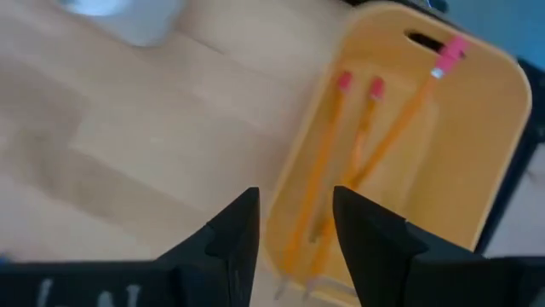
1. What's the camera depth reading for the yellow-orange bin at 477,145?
The yellow-orange bin at 477,145 lies at roughly 218 mm from the camera.
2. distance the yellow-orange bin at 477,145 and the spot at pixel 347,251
Measured in 3D, the distance from the yellow-orange bin at 477,145 to the spot at pixel 347,251 is 189 mm.
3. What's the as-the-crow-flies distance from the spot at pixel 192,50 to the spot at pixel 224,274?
distance from the spot at pixel 192,50 to the spot at pixel 224,274 is roughly 240 mm
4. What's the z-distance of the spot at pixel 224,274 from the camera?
The estimated depth of the spot at pixel 224,274 from the camera is 55 mm.
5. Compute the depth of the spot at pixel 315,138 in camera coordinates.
The distance from the camera to the spot at pixel 315,138 is 259 mm.
